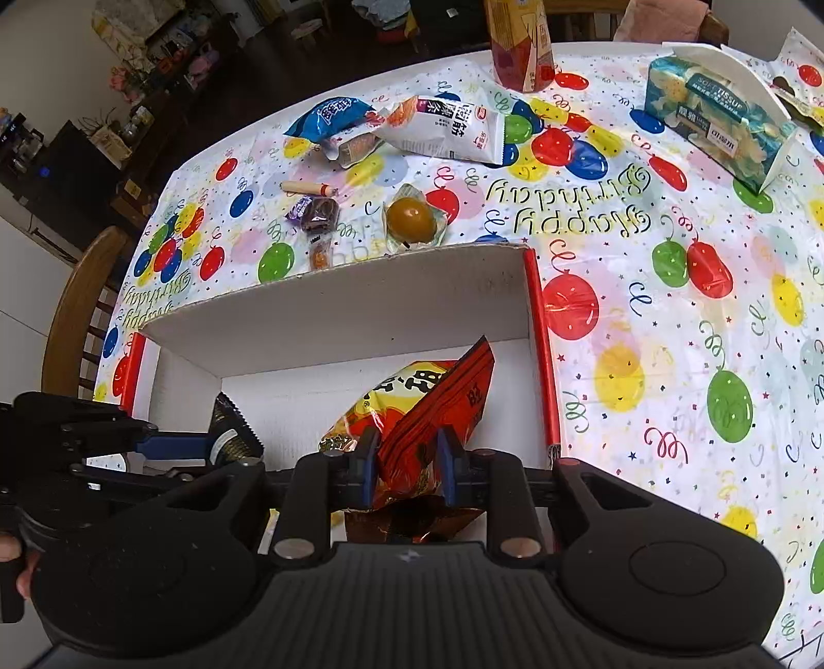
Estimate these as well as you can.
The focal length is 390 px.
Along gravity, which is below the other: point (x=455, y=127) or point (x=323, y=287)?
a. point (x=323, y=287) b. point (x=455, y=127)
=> b
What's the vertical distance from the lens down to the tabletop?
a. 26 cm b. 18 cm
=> a
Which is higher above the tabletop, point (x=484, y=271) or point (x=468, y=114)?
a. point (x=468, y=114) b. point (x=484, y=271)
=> b
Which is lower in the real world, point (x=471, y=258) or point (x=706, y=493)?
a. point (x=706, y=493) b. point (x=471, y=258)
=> a
